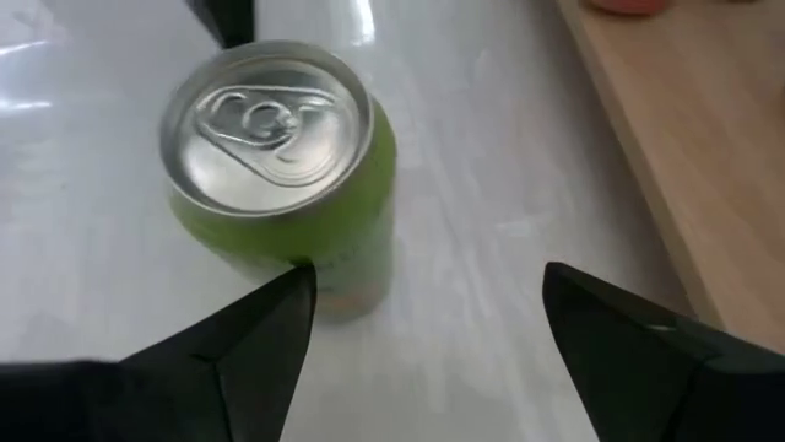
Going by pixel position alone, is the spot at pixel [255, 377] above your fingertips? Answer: No.
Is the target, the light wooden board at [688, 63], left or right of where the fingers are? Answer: Right.
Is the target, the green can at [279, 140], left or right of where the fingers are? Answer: Left.
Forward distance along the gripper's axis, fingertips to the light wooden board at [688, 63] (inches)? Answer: 5.3 inches.
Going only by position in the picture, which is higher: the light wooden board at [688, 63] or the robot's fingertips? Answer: The light wooden board at [688, 63].
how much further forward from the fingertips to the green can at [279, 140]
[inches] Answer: 0.3 inches.
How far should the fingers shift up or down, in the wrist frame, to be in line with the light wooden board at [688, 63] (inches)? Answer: Up 2.4 inches.
